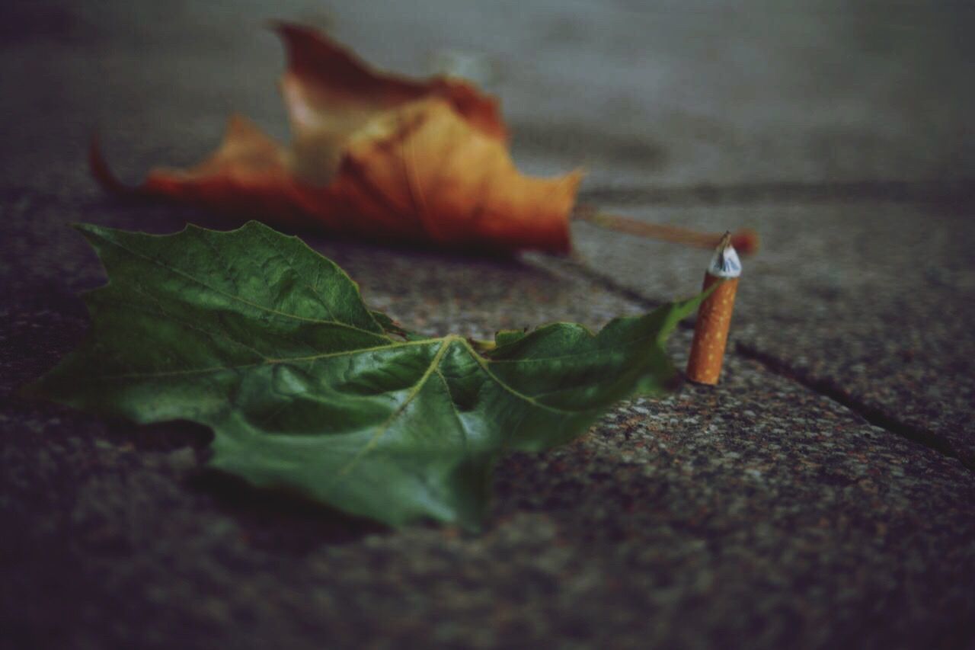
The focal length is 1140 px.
So how far away from us is the leaf stem in this picture? Answer in cm. Round it. Use a full sentence.
Answer: The depth of the leaf stem is 34 centimeters.
What's the distance from my viewpoint to the green maple leaf seen at (334, 373)? Answer in cm. Round it. Use a full sentence.
Answer: In camera coordinates, the green maple leaf seen at (334, 373) has a depth of 19 centimeters.
what depth is the cigarette butt at
Answer in cm. Round it. Use a full sentence.
Answer: The z-distance from the camera to the cigarette butt is 22 centimeters.
Any idea how far the orange maple leaf seen at (376, 161) is from the cigarette butt seen at (714, 315)? Answer in cm. Round it. Use a full sentence.
Answer: The distance of the orange maple leaf seen at (376, 161) from the cigarette butt seen at (714, 315) is about 9 centimeters.
